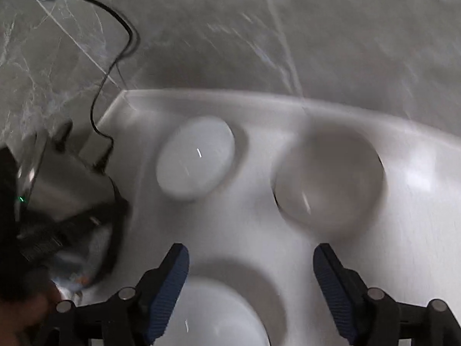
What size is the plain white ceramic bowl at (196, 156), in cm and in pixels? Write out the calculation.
Physical span ~ 12.2 cm
Edges: (170, 196), (222, 119)
Apparent span = sqrt((222 - 170)**2 + (196 - 119)**2) = 93 px
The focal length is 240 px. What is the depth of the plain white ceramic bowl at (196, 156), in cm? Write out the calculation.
Depth = focal length * physical span / apparent span = 240 * 12.2 / 93 = 31.5 cm
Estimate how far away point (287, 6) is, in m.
0.175
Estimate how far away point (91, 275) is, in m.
0.302
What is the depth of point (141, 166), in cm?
41.4
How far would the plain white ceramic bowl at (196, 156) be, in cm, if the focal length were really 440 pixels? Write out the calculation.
Depth = focal length * physical span / apparent span = 440 * 12.2 / 93 = 57.7 cm
